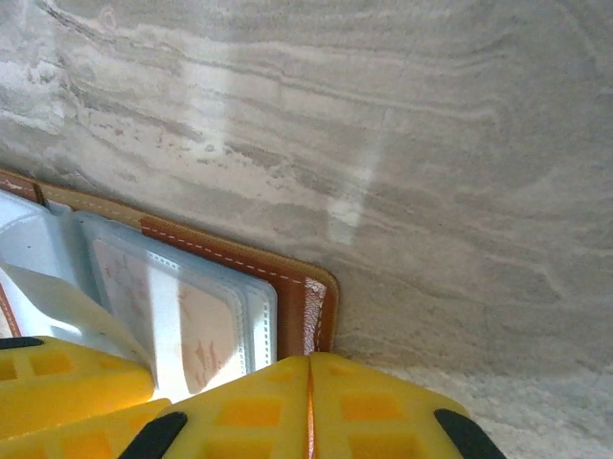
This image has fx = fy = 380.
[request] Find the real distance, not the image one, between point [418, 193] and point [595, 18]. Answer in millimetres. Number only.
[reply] 33
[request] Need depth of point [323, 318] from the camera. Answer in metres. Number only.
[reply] 0.087
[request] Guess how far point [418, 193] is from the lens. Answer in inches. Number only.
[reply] 2.6
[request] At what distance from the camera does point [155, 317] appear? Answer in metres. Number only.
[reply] 0.113
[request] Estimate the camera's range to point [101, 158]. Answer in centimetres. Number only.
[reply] 10.4
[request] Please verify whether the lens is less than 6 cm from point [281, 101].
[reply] Nope
